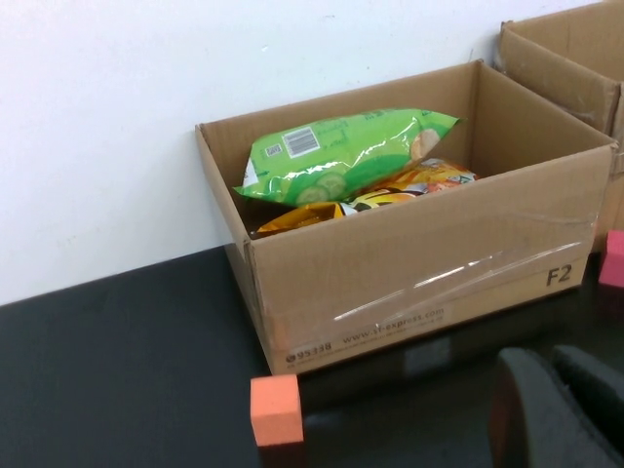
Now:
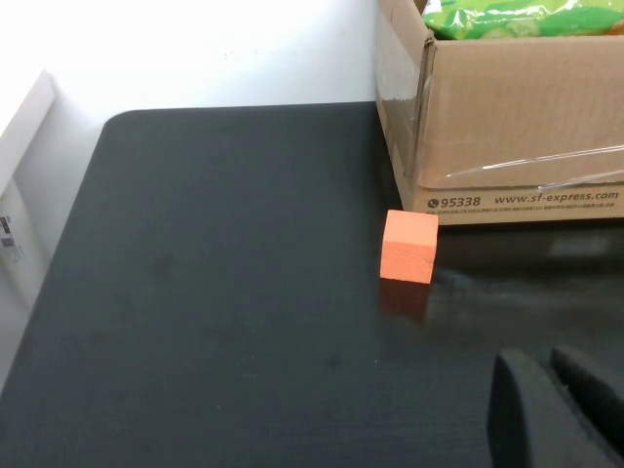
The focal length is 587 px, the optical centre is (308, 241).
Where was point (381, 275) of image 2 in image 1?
[258, 444]
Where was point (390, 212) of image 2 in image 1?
[252, 382]
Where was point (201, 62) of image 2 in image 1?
[44, 252]
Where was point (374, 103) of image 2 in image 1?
[224, 248]
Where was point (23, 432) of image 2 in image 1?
out of view
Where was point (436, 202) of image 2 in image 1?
[293, 357]
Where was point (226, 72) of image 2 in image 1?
[72, 255]
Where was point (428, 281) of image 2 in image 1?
[301, 439]
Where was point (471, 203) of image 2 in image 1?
[324, 348]
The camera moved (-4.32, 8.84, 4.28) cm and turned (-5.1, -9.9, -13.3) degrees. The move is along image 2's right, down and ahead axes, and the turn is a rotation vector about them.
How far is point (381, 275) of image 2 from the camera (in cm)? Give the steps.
In image 1: (258, 444)
Lens distortion: small
Without the rotation = (258, 444) rotated by (5.1, 9.9, 13.3) degrees = (321, 382)
Disparity in y = 382 - 275 = 107 px
Pixels from centre = 382 - 241 = 141 px
Depth = (focal length * move down - pixels from centre * move ahead) / disparity = (587 * 8.84 - 141 * 4.28) / 107 = (5189.08 - 603.48) / 107 = 4585.6 / 107 = 42.9 cm
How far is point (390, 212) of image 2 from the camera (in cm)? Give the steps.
In image 1: (252, 382)
Lens distortion: small
Without the rotation = (252, 382) rotated by (5.1, 9.9, 13.3) degrees = (329, 323)
Disparity in y = 323 - 212 = 111 px
Pixels from centre = 323 - 241 = 82 px
Depth = (focal length * move down - pixels from centre * move ahead) / disparity = (587 * 8.84 - 82 * 4.28) / 111 = (5189.08 - 350.96) / 111 = 4838.12 / 111 = 43.6 cm
